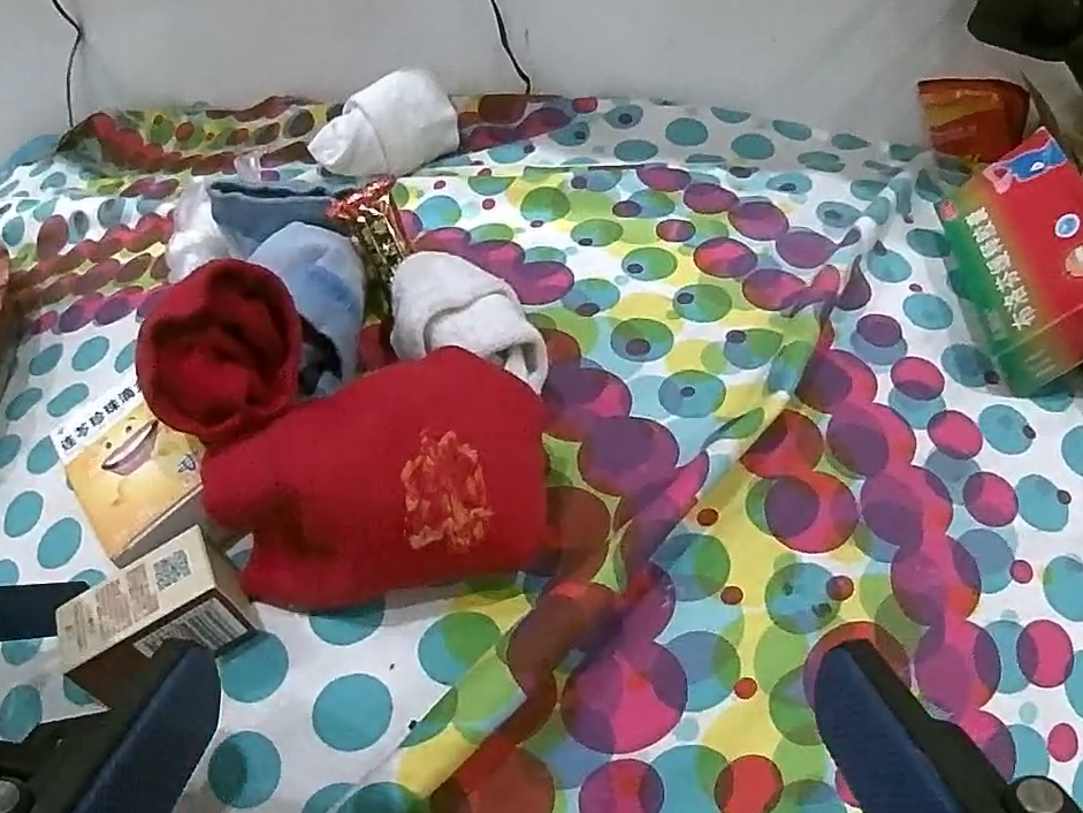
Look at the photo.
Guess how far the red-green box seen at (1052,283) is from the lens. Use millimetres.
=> 206 mm
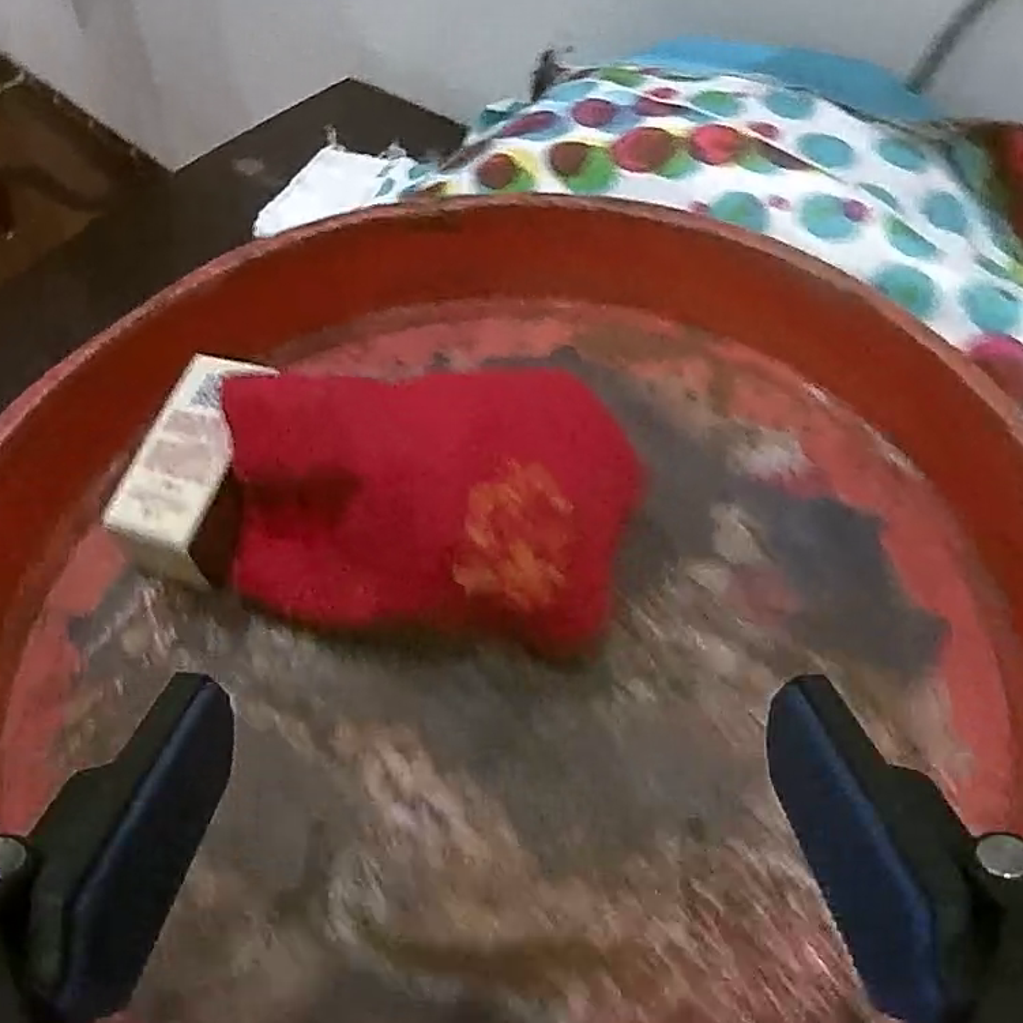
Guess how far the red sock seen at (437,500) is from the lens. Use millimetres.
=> 186 mm
